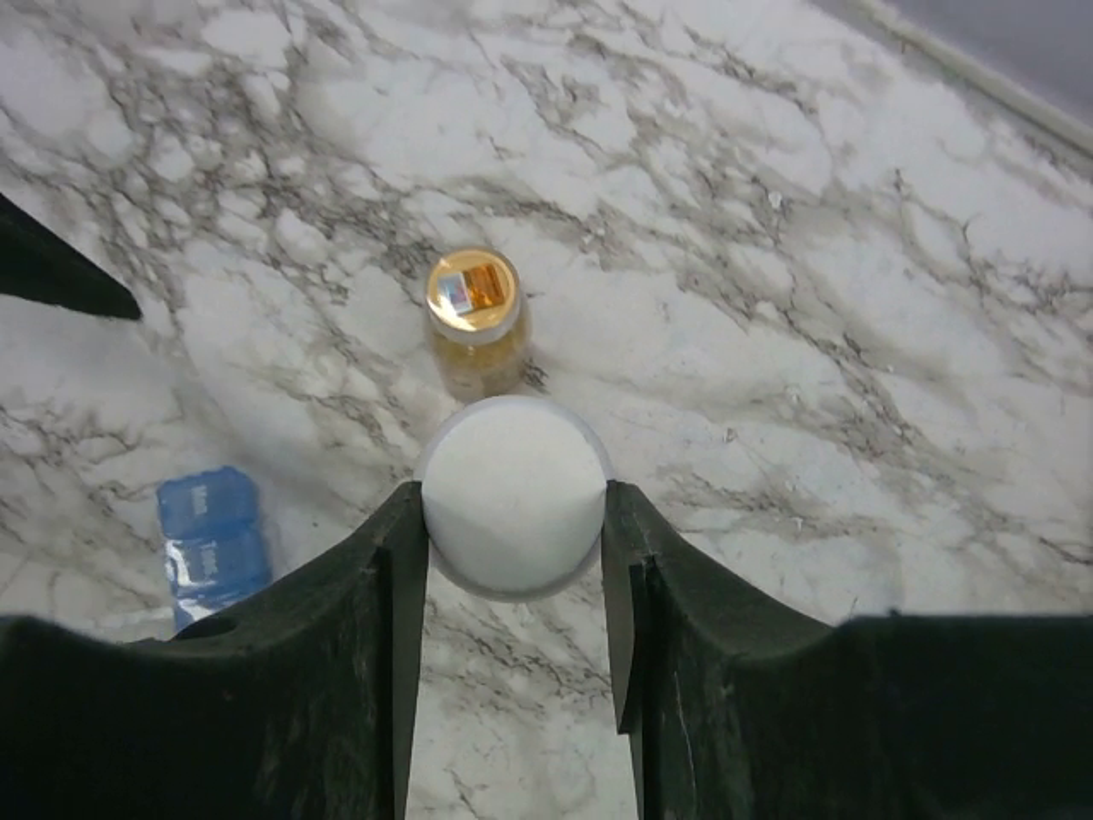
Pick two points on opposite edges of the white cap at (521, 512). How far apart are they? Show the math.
Physical size ≈ 4.2 cm
Endpoints: (497, 399), (539, 596)
Apparent size = √((539 − 497)² + (596 − 399)²) = 201 px
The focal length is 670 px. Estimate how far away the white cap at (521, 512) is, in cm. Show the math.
Depth = focal length × physical size ÷ apparent size = 670 × 4.2 ÷ 201 = 14.0 cm
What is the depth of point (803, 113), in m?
0.422
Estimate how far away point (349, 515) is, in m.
0.344
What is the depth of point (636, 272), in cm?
38.7
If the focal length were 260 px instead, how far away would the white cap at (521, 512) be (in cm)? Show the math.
Depth = focal length × physical size ÷ apparent size = 260 × 4.2 ÷ 201 = 5.4 cm
